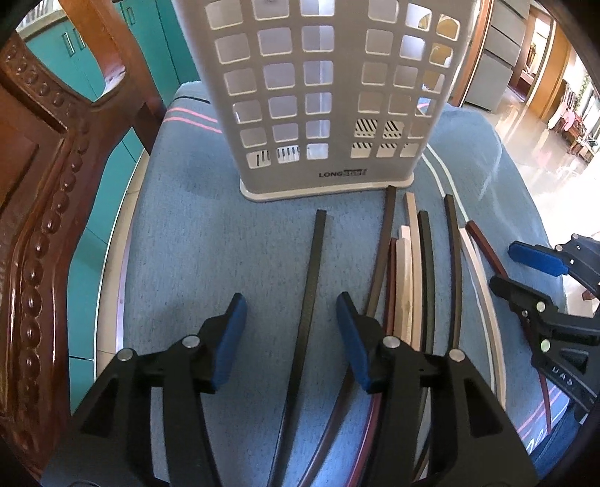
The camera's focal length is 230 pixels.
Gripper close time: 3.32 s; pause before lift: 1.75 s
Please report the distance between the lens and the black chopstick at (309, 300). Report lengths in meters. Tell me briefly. Its depth is about 0.120 m.
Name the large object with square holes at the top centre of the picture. A plastic basket
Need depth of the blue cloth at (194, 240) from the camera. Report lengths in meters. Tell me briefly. It's roughly 0.138 m from the lens.
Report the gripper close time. 3.32 s
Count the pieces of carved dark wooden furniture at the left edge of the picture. There is one piece of carved wooden furniture.
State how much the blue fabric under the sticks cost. Can't tell from the photo
